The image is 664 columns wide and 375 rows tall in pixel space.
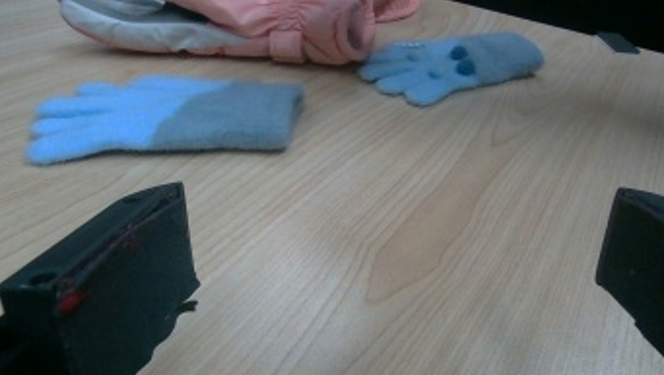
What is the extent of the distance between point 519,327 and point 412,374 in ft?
0.14

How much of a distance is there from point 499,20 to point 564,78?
0.422 feet

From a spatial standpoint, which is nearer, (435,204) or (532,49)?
(435,204)

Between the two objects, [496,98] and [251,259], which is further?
[496,98]

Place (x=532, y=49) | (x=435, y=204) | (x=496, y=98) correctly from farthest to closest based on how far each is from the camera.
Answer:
(x=532, y=49) → (x=496, y=98) → (x=435, y=204)

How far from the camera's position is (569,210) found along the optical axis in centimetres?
19.1

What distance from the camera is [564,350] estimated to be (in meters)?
0.14

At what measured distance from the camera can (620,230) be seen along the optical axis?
3.16 inches

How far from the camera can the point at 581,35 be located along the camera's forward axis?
375 mm

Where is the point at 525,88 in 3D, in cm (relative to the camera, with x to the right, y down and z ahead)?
(13.6, -7.0, 28.8)

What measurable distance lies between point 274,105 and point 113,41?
140 millimetres

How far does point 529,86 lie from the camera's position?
0.29 metres

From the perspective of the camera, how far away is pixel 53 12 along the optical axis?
0.37 meters

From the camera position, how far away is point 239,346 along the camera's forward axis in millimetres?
137

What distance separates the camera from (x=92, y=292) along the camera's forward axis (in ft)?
0.21

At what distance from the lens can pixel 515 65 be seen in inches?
11.59

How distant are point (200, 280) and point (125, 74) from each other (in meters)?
0.19

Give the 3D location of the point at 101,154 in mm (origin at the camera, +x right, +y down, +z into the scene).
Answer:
(-113, -16, 214)

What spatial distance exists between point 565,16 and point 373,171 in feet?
1.17

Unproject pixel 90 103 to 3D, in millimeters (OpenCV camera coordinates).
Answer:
(-132, -46, 237)

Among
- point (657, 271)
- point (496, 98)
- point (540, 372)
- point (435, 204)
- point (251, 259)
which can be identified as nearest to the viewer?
point (657, 271)

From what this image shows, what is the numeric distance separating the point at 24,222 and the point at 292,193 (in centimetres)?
10.8
